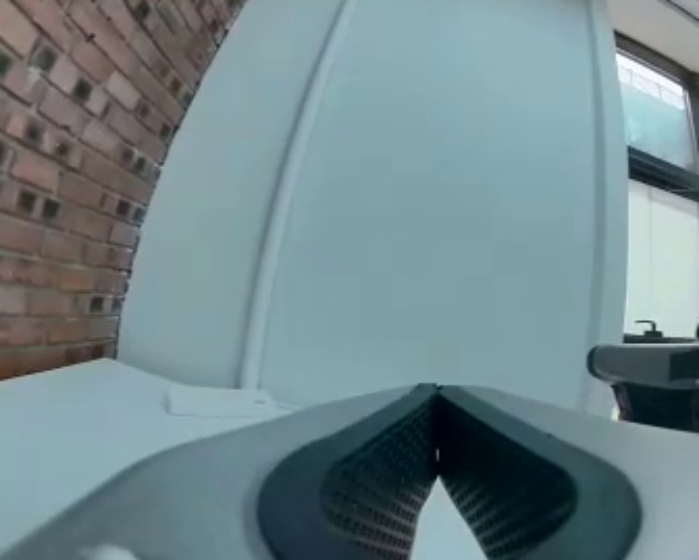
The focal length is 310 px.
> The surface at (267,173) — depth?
approx. 80.7 cm
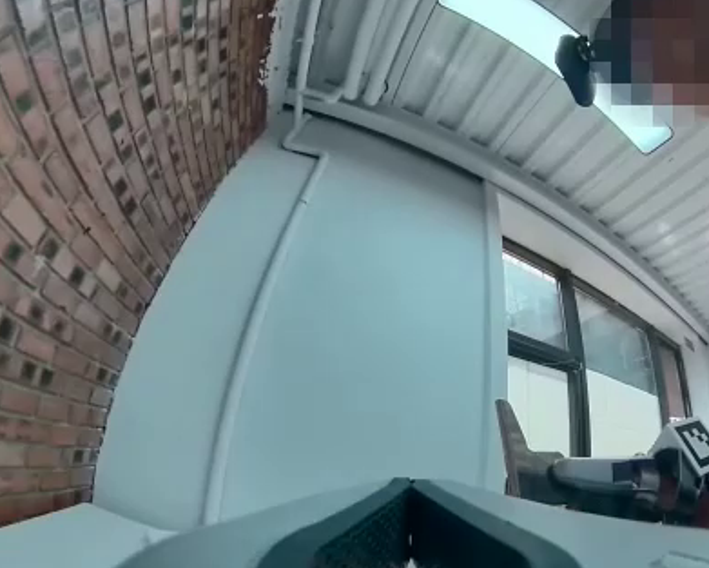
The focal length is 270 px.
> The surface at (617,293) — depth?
approx. 188.8 cm
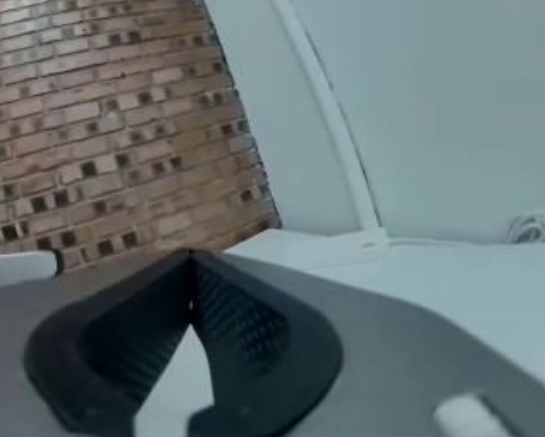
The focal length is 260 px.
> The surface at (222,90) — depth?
approx. 82.4 cm
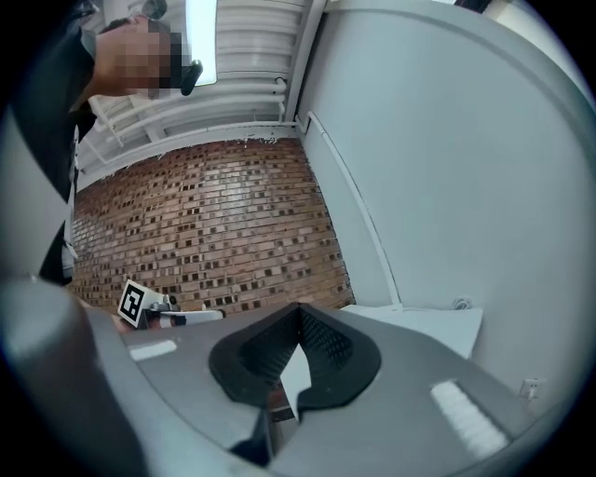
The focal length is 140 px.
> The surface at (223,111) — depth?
approx. 120.3 cm
